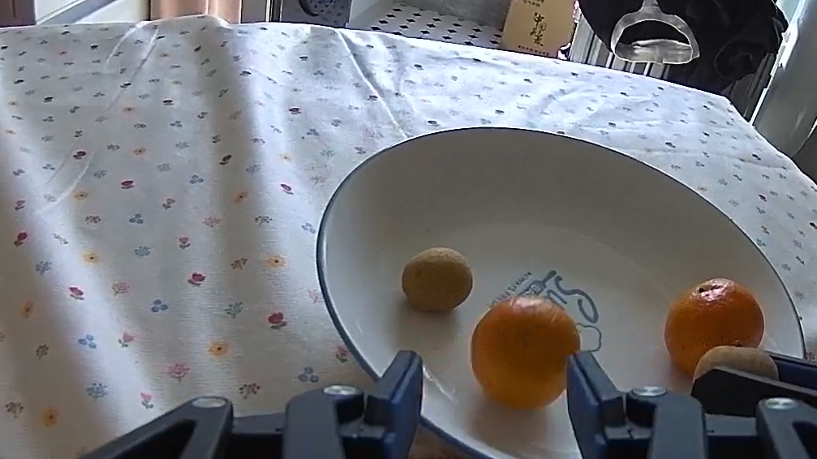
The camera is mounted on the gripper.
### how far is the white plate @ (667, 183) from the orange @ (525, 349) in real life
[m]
roughly 0.154 meters

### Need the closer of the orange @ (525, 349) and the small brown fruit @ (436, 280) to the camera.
the orange

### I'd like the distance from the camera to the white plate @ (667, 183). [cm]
roughly 31.7 centimeters

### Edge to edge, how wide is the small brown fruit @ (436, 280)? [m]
roughly 0.029 meters

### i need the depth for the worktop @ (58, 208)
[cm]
roughly 23.7 centimeters

